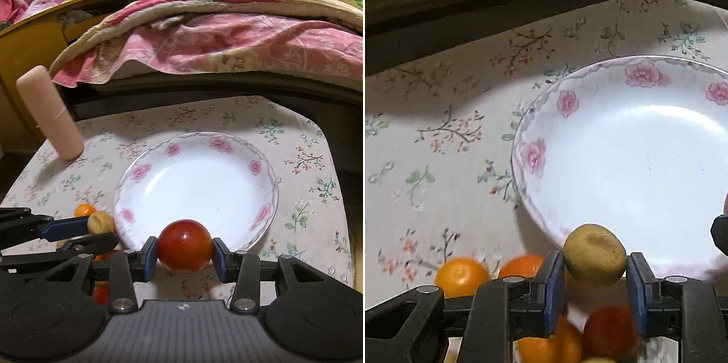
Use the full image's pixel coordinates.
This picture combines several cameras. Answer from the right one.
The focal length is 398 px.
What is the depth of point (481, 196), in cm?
25.5
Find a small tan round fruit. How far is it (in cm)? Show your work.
Position in the image: (595, 255)
Edge pixels: (587, 284), (601, 226)
Size in pixels = sqrt((601 - 587)**2 + (284 - 226)**2) = 60 px
Actual size ~ 2.4 cm
Depth = focal length * actual size / size in pixels = 398 * 2.4 / 60 = 15.9 cm
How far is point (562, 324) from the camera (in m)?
0.18
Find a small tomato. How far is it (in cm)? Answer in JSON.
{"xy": [611, 330], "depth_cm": 17.7}
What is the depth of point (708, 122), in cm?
28.1
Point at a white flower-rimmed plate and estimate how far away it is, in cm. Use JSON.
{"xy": [546, 130], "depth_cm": 26.3}
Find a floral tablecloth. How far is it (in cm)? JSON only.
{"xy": [398, 152], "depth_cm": 28.1}
